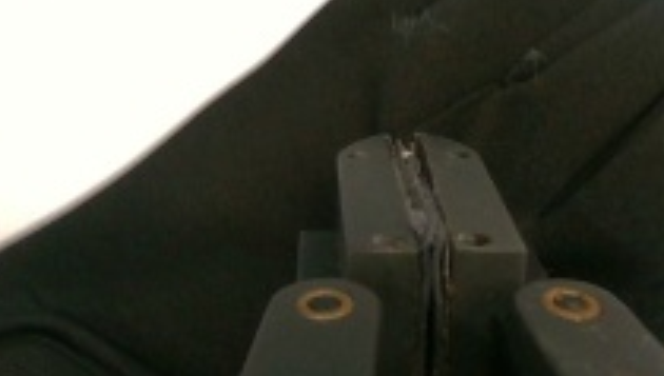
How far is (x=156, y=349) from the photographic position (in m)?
0.115

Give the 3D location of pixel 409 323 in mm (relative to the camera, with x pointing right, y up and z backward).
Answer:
(9, -15, -77)

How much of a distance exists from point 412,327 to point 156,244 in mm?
63

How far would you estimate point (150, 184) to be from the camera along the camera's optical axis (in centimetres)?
13.1

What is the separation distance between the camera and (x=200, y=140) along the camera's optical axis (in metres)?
0.137

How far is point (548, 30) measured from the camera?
14.1cm

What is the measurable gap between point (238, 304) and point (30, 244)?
0.131 ft

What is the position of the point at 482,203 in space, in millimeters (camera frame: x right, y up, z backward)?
(18, -2, -84)

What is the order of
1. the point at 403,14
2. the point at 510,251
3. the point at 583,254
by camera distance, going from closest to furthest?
the point at 510,251 < the point at 583,254 < the point at 403,14

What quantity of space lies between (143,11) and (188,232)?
2.53 inches

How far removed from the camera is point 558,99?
127mm

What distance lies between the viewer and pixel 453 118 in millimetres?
133

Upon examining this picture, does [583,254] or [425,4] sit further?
[425,4]

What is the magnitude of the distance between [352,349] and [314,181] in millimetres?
71

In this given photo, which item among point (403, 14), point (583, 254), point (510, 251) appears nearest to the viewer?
point (510, 251)

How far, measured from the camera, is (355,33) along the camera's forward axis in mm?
149

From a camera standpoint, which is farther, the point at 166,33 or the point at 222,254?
the point at 166,33

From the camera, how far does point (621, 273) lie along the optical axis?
11.1 cm

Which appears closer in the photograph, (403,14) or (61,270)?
(61,270)

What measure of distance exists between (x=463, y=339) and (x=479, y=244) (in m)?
0.011

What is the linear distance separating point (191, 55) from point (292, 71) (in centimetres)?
2.6

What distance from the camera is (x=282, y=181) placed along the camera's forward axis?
13.2 centimetres

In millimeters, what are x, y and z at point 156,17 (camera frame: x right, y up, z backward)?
(-41, 40, -161)
